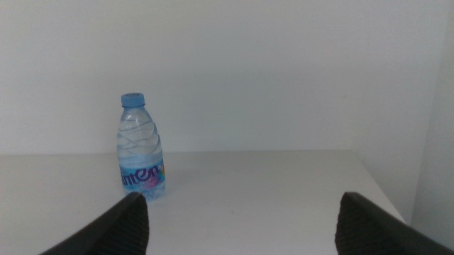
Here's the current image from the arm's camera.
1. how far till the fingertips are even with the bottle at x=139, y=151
32.3 cm
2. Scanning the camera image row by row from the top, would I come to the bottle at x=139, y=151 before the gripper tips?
Yes
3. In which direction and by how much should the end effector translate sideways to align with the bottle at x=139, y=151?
Left 13.5 cm
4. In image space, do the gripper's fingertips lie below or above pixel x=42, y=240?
Above
